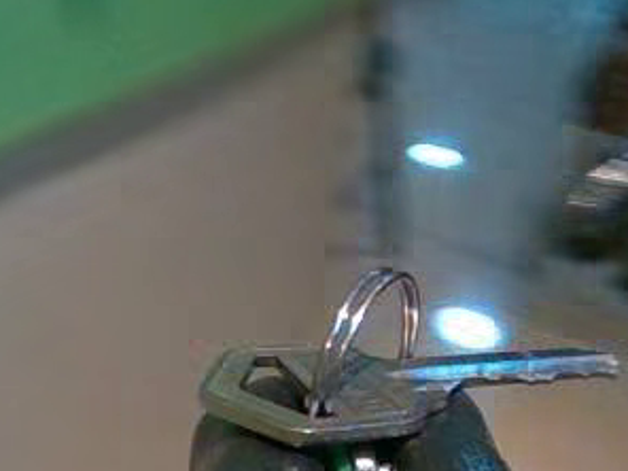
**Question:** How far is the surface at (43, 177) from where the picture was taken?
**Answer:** Roughly 569 millimetres.

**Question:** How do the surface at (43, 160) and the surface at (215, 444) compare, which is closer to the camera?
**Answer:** Looks like the surface at (215, 444).

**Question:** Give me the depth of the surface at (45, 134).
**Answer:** Estimated at 552 millimetres.

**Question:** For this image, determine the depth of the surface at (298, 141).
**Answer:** 876 millimetres.

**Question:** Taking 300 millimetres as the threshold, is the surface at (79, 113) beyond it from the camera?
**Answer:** Yes.

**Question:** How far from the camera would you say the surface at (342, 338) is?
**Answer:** Maybe 101 millimetres.

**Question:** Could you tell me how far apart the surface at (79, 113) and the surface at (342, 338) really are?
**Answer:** It's about 488 millimetres.

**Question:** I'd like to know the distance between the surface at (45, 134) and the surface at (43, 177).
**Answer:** I get 32 millimetres.

